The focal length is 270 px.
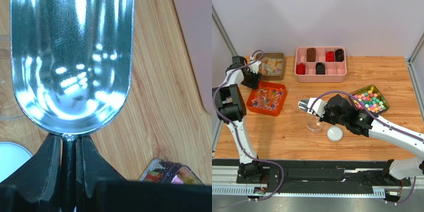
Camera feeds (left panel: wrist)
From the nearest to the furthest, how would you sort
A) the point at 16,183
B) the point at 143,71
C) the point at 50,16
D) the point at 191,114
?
the point at 16,183, the point at 50,16, the point at 143,71, the point at 191,114

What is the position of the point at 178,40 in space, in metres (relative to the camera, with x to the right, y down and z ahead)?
(0.112, -0.105, 0.449)

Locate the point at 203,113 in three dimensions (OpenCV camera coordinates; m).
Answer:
(0.162, 0.013, 0.482)

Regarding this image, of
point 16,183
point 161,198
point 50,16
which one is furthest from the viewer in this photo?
point 50,16

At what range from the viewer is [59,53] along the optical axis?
0.364 ft

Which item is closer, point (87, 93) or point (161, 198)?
point (161, 198)

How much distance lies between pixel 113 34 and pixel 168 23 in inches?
13.84

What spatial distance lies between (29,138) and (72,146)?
221 millimetres

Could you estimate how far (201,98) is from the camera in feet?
1.565

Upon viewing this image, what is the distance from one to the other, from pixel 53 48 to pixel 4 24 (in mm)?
229

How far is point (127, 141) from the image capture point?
399 millimetres

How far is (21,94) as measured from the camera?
11.1 centimetres

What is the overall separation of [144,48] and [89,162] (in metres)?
0.340

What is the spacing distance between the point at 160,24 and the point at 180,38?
0.149ft

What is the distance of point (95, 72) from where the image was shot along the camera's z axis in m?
0.115

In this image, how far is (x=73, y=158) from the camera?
0.110m

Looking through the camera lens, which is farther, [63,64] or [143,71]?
[143,71]

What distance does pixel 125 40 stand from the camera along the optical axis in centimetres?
11.7

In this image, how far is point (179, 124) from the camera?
45.2 centimetres

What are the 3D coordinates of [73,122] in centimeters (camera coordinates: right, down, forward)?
(-1.4, 0.7, 11.5)

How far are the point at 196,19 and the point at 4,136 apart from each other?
12.59 inches

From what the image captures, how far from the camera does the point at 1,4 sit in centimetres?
30.2

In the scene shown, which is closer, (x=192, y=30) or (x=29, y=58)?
(x=29, y=58)
